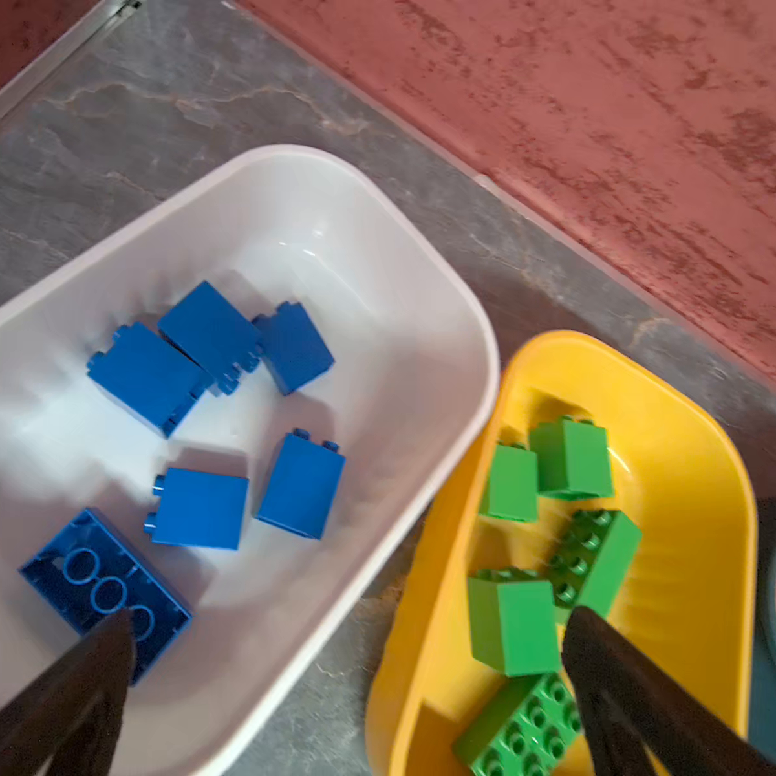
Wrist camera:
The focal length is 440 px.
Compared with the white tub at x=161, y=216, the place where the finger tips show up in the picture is lower.
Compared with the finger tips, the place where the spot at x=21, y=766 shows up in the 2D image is lower.
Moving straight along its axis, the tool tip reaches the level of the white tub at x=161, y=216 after 0.135 m.
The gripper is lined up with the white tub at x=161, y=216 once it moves 0.077 m left and 0.064 m up.
